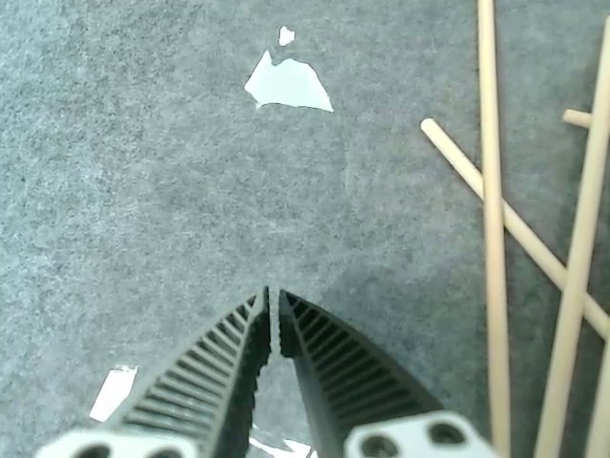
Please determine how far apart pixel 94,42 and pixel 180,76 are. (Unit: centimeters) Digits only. 5.4
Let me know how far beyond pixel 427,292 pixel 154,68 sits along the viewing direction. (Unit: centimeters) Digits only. 5.0
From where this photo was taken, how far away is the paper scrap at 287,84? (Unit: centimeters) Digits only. 18.4
